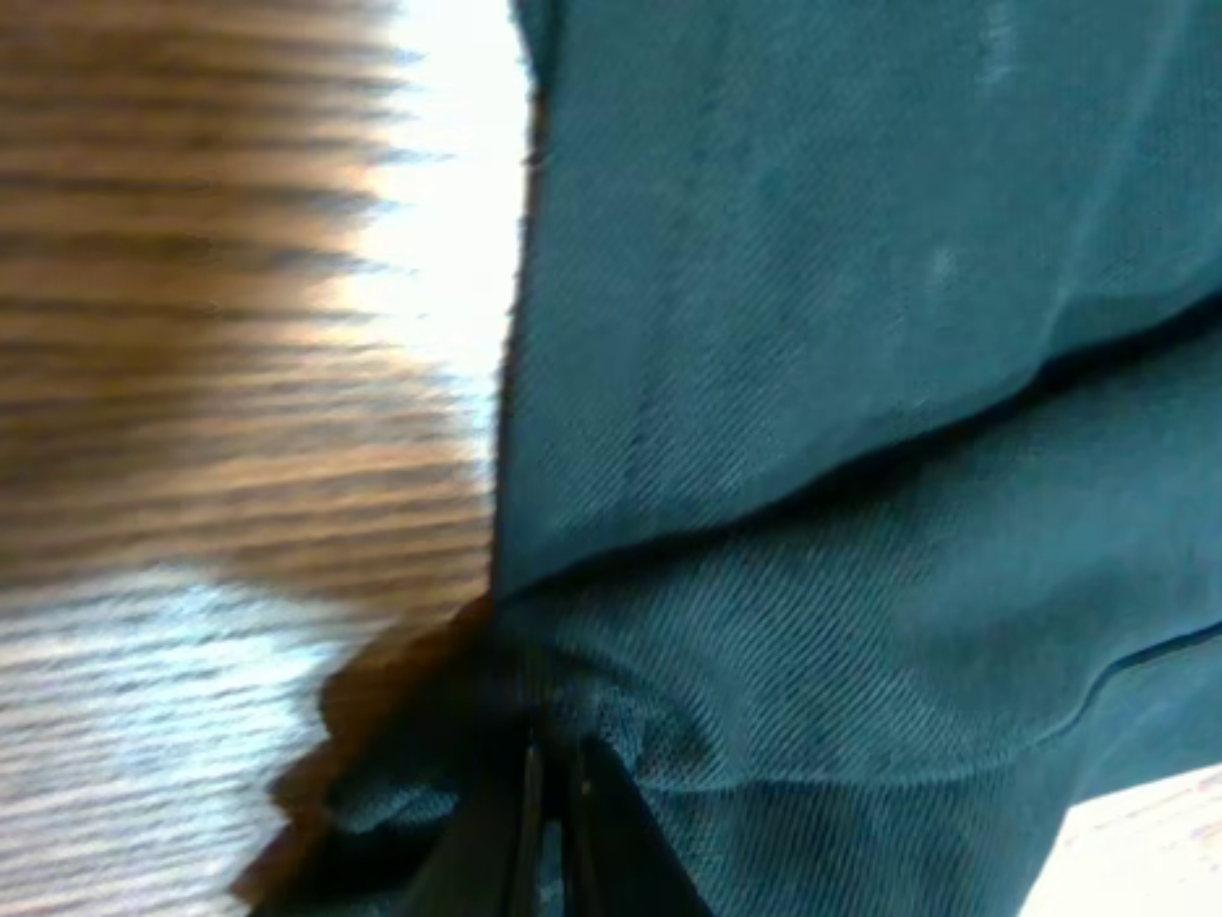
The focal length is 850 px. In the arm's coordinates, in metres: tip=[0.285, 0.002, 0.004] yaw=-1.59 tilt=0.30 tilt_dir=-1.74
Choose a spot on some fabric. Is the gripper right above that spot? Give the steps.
Fabric: at (941, 573)
Spot straight below the gripper: (519, 687)
Gap right in the image ≈ 0.052 m
Gap up in the image ≈ 0.015 m
Image right, in the arm's axes = (cos(yaw), sin(yaw)) = (cos(-1.59), sin(-1.59)) = (-0.019, -1.000)
Image up, in the arm's axes = (-sin(yaw), cos(yaw)) = (1.000, -0.019)
Move = gap right × image right + gap up × image up = 0.052 × (-0.019, -1.000) + 0.015 × (1.000, -0.019) = (0.014, -0.052) m
Target = tip + move = (0.285, 0.002) + (0.014, -0.052) = (0.299, -0.050) m
Distance to move = √(0.014² + (-0.052)²) = 0.054 m
Lined up (within 0.02 m)? 0.054 ≥ 0.02, so no
